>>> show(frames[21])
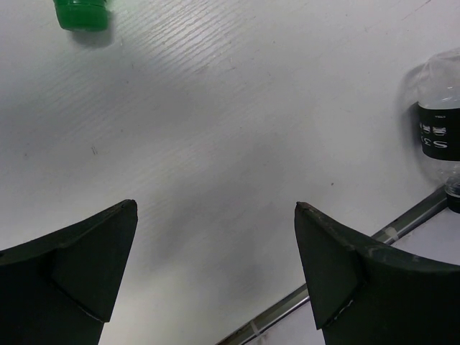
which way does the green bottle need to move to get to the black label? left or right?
right
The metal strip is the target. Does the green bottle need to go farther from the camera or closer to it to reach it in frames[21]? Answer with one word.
farther
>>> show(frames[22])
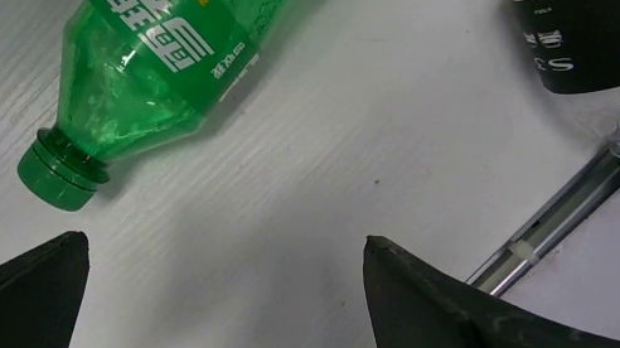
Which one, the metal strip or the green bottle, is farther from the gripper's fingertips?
the metal strip
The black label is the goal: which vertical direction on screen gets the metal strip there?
up
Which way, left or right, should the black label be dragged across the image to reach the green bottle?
left
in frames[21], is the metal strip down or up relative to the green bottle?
down
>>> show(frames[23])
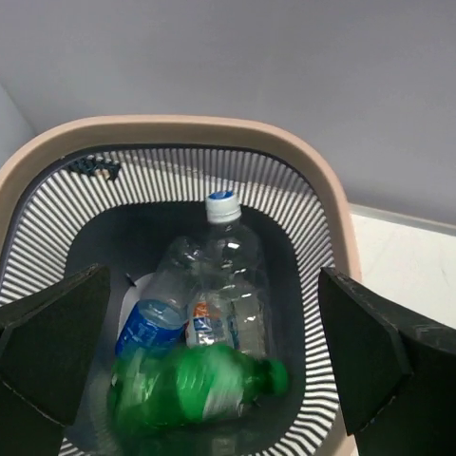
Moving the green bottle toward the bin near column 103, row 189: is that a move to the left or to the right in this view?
left
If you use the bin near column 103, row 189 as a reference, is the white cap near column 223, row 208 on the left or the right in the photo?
right
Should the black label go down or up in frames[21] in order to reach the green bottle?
up
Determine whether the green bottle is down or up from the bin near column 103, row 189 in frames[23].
down
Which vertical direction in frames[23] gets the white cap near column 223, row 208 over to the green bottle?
down
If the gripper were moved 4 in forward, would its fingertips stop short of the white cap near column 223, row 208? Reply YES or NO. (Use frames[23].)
YES
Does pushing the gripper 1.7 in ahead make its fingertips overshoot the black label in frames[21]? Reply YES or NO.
NO
